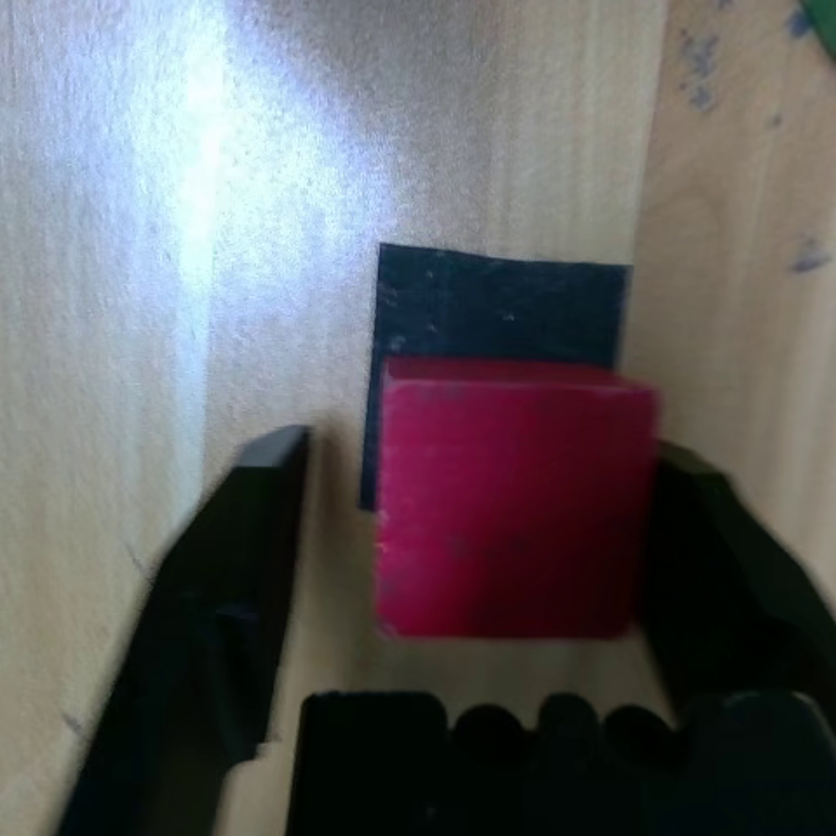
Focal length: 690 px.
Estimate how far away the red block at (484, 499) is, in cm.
10.0
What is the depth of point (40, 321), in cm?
12.9
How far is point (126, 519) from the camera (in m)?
0.136
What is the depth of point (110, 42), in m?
0.120
